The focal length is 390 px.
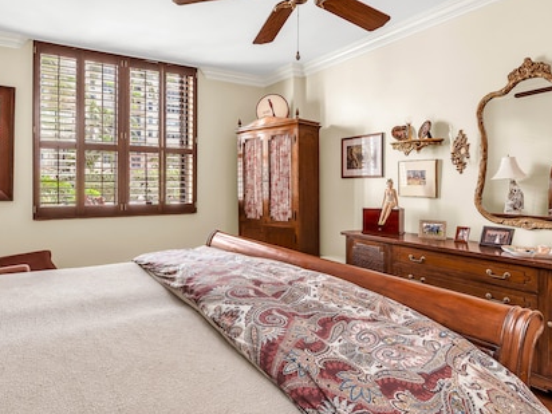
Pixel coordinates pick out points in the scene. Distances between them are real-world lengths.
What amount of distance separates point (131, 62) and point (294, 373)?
3.97 meters

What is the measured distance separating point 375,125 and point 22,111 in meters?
3.38

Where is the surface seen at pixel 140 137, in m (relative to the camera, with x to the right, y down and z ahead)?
(-1.50, -0.76, 4.13)

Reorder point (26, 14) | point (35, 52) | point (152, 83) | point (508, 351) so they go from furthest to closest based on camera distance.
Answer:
point (152, 83)
point (35, 52)
point (26, 14)
point (508, 351)

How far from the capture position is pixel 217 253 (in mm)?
2054

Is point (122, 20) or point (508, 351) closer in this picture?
point (508, 351)

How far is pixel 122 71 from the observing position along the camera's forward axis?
397cm

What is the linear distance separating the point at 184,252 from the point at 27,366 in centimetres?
121

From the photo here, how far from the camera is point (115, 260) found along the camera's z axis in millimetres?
4037

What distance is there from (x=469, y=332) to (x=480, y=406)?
0.38m

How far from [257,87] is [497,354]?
4415mm

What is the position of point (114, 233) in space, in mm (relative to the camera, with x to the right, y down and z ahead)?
(-1715, 280, 4011)

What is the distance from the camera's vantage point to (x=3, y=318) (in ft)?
4.48

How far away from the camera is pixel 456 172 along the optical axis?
323 cm

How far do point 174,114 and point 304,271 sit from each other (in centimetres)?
333

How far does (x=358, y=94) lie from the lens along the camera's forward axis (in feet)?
13.1

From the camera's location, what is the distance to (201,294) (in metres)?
1.44

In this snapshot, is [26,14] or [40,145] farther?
[40,145]

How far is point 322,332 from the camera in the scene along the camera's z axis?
1.08 meters

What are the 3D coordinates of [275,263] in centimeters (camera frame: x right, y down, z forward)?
(-1, 24, 173)

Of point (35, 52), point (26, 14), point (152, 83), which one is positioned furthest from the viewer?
point (152, 83)

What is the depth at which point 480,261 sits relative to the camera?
2.63 m
